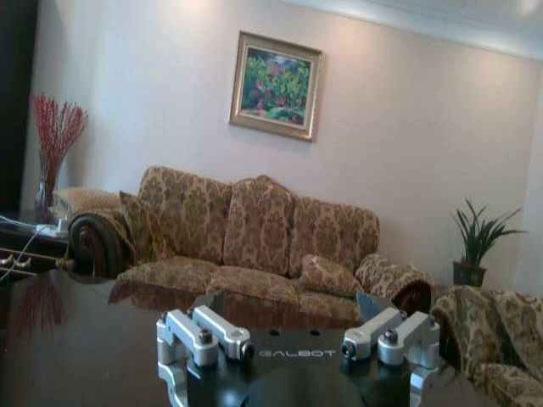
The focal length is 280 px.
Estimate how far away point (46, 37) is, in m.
2.53
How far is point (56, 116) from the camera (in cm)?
239.7
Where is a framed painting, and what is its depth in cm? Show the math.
Pixel: (277, 72)
Opposite edges: (234, 81), (317, 91)
Span in pixels = √((317 - 234)² + (91 - 81)²) = 84 px
Actual span ≈ 79.6 cm
Distance = focal length × actual span / span in pixels = 280 × 79.6 / 84 = 265.3 cm
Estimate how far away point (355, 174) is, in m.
2.68
